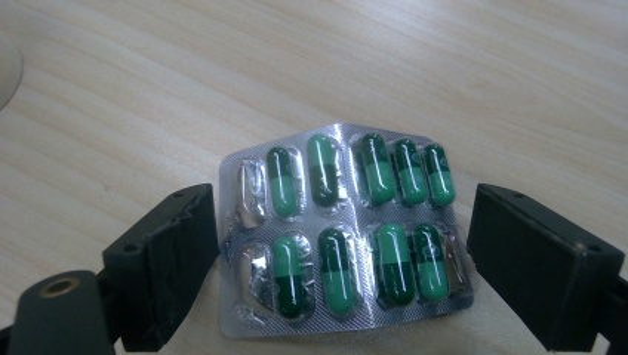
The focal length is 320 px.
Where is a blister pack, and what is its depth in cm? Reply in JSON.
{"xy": [344, 246], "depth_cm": 8.6}
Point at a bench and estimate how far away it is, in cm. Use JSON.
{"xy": [446, 76], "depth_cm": 12.9}
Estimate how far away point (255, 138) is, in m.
0.116
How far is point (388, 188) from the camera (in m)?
0.090
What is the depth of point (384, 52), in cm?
13.2
